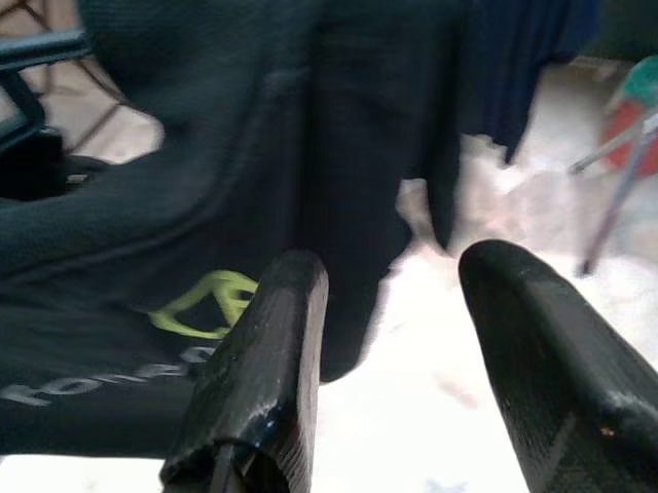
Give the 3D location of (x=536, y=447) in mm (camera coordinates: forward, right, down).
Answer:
(64, 33, 33)

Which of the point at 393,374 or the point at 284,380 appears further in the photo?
the point at 393,374

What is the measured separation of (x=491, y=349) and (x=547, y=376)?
1.9cm

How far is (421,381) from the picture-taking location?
2.819 feet

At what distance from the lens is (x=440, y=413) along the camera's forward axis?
0.826 meters

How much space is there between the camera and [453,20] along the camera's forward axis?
112 mm

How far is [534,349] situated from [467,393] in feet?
2.878

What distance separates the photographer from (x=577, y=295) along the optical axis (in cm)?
7.1

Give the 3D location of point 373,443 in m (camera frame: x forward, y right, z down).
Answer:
(0.792, 0.087, 0.392)

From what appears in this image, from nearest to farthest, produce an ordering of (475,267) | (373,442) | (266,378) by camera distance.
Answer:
(266,378) → (475,267) → (373,442)

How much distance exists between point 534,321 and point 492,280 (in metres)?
0.016

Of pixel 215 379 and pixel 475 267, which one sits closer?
pixel 215 379

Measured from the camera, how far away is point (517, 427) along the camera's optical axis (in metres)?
0.069

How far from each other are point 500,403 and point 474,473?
84.3 centimetres

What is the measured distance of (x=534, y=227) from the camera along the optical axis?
108.5cm

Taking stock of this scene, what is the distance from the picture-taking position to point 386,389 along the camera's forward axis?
33.38 inches

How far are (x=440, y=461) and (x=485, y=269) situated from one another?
82.9 centimetres

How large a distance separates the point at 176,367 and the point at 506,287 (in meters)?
0.173

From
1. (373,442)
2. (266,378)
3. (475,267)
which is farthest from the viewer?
(373,442)

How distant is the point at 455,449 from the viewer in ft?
2.598

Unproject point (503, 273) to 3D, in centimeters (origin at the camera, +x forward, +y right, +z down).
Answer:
(7.9, 3.4, 0.6)

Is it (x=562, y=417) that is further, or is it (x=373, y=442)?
(x=373, y=442)

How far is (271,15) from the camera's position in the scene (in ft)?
0.318
